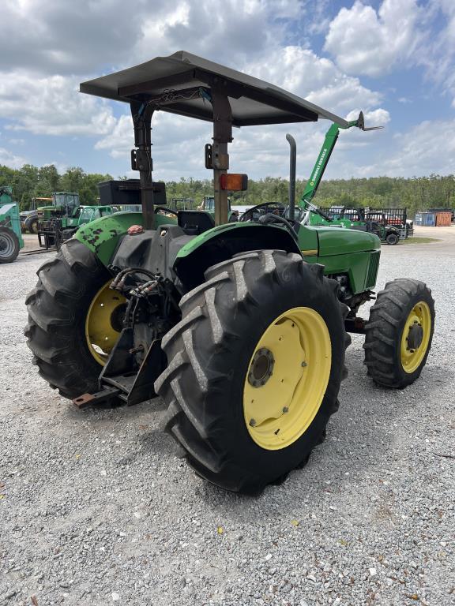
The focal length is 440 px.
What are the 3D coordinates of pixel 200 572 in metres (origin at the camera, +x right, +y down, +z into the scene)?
(-0.12, 1.19, 1.93)

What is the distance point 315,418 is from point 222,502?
0.72 meters

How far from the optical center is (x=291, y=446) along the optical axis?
2471mm

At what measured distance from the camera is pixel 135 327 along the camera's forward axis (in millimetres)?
3096

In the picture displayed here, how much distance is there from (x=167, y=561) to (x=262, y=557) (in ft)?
1.42

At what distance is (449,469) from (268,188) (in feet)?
226

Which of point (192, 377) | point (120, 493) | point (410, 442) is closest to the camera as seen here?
point (192, 377)

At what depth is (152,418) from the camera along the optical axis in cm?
333

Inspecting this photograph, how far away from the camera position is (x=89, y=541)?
2.11 m

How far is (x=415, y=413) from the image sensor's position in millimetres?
3422

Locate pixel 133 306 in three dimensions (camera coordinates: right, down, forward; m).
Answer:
(-0.66, 0.02, 3.06)

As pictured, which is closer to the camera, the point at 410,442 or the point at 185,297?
the point at 185,297

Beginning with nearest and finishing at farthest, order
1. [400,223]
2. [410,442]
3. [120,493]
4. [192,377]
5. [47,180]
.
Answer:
[192,377] → [120,493] → [410,442] → [400,223] → [47,180]

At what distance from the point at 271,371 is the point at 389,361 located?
154 cm

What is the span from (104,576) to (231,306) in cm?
130

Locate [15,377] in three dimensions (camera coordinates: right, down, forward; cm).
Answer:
(-205, 72, 423)

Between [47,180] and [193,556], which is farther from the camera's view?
[47,180]

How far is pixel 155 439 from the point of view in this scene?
3031mm

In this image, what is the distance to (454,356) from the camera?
4707 mm

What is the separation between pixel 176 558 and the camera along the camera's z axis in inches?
79.0

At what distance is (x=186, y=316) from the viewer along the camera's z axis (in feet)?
6.86

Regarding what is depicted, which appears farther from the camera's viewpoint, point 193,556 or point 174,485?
point 174,485

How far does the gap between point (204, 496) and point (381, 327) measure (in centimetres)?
205
